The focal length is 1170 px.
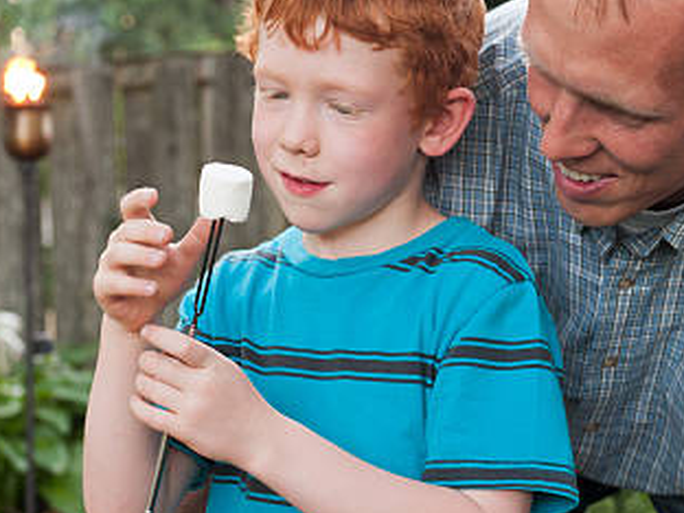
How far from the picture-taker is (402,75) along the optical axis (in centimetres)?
123

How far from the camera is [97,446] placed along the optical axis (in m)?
1.29

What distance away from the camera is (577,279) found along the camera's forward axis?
5.33ft

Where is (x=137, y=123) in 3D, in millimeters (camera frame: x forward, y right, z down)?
(4788, -852, -552)

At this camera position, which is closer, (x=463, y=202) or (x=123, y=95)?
(x=463, y=202)

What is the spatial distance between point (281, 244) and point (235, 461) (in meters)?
0.33

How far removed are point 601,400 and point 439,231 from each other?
1.71ft

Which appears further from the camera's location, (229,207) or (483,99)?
(483,99)

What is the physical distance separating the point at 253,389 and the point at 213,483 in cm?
26

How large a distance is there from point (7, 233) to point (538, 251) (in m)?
3.82

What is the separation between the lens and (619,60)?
4.11 feet

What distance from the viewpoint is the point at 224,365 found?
1.16 meters

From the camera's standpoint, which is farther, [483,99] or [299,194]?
[483,99]

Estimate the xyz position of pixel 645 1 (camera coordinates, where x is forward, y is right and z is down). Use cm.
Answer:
(123, 31, -26)

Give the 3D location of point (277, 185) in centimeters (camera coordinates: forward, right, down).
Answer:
(127, -7, -8)

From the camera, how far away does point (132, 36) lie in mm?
13308

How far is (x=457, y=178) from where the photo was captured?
1571 millimetres

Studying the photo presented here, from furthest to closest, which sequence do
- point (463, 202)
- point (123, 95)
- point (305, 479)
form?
point (123, 95) > point (463, 202) > point (305, 479)

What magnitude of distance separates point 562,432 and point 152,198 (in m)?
0.49

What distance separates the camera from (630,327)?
1617 millimetres

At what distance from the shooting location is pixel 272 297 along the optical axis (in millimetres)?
1336

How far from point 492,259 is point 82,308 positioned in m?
3.78

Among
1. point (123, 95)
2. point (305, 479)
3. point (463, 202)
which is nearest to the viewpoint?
point (305, 479)
